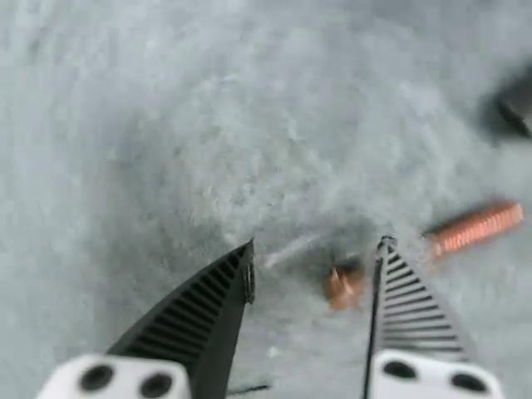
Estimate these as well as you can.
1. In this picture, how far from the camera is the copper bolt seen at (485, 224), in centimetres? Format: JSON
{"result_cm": 14.0}
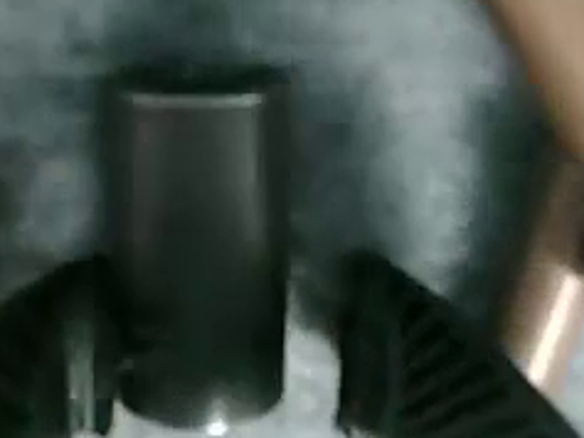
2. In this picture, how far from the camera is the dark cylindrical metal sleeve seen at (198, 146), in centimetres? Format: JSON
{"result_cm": 10.4}
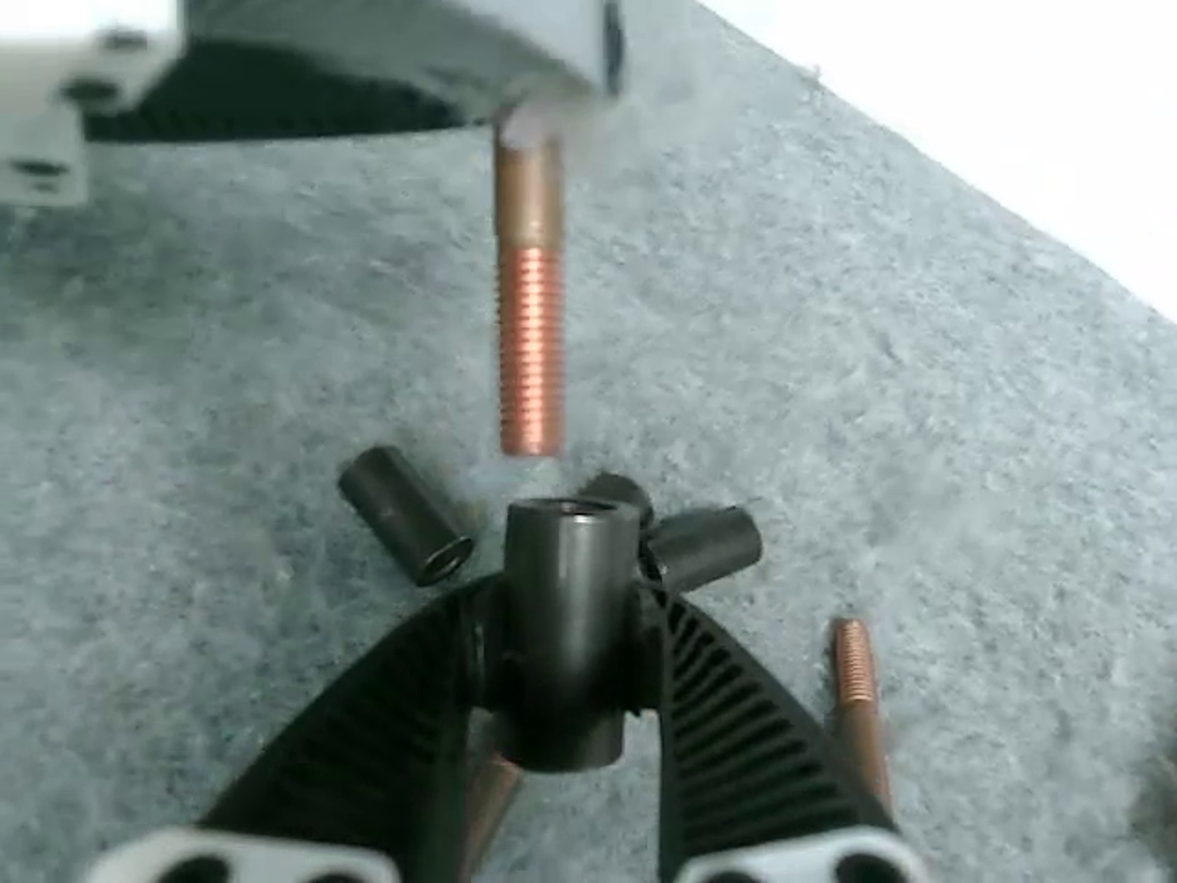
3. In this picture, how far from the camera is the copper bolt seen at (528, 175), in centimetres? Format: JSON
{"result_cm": 11.2}
